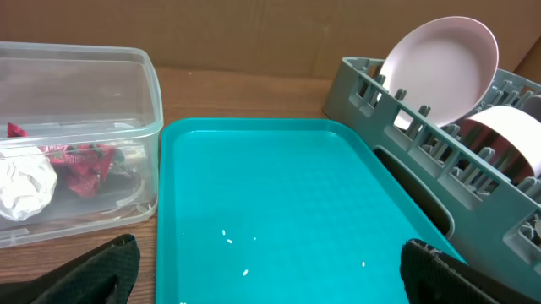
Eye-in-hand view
(1) how far left-right is the white napkin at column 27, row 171 relative to the hand
Solution: Left: 20.0 centimeters
(2) whats the distance to the grey dish rack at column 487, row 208 from the gripper fingers
Solution: 29.1 centimeters
(3) tcp to the white napkin along the approach axis, how far
Solution: 12.2 centimeters
